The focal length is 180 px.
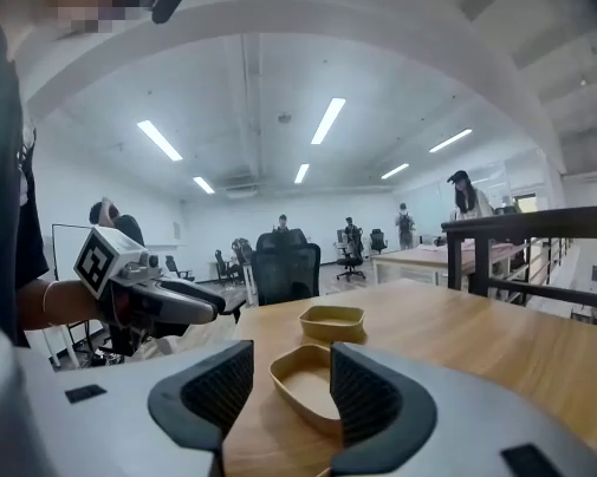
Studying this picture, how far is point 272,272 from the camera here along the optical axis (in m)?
1.26

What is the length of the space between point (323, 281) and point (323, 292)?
2.565 ft

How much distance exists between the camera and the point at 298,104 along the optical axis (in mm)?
2995

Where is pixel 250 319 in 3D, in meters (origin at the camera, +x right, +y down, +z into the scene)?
(-0.177, 0.296, 0.597)

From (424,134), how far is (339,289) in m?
4.88

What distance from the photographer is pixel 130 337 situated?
0.15 metres

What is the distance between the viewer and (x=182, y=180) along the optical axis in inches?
171.81

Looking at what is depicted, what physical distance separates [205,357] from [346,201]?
6.46 meters

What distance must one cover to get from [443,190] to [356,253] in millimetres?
3529

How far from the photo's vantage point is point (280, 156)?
4675 millimetres

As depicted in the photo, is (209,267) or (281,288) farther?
(209,267)

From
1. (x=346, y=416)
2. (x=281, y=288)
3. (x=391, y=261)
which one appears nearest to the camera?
(x=346, y=416)

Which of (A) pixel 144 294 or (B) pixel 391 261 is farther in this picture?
(B) pixel 391 261

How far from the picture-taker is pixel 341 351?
8.1 cm

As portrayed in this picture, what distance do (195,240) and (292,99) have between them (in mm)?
4762

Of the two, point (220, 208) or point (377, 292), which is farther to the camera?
point (220, 208)

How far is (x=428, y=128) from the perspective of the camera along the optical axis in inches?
152.81

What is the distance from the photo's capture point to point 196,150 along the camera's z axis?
11.349 ft

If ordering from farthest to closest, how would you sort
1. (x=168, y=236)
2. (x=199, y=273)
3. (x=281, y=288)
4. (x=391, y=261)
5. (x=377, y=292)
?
(x=199, y=273)
(x=168, y=236)
(x=391, y=261)
(x=281, y=288)
(x=377, y=292)

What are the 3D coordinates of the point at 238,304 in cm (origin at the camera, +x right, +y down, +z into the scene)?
(-34.9, 37.8, 95.4)

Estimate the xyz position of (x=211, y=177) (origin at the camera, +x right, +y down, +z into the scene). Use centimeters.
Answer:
(-252.7, -181.9, 478.4)

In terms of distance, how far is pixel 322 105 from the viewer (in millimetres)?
3121

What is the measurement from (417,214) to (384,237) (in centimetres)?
141.1
